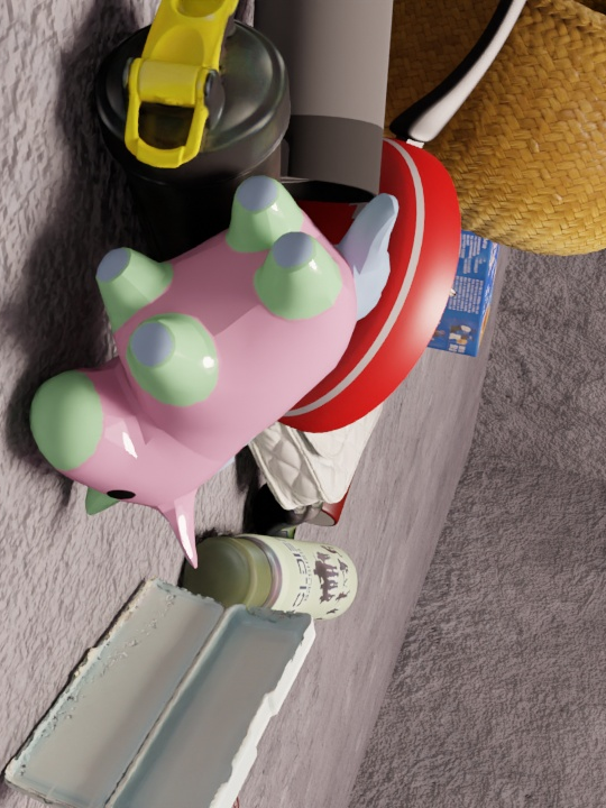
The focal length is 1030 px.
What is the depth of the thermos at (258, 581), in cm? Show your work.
Edge pixels: (184, 564), (357, 590)
True span parallel to the image plane ≈ 15.6 cm
Span in the image = √((357 - 184)² + (590 - 564)²) = 175 px
Distance = focal length · true span / span in the image = 1030 · 15.6 / 175 = 91.8 cm
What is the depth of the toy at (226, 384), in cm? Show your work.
Edge pixels: (300, 209), (88, 513)
True span parallel to the image plane ≈ 19.3 cm
Span in the image = √((300 - 88)² + (513 - 209)²) = 371 px
Distance = focal length · true span / span in the image = 1030 · 19.3 / 371 = 53.6 cm
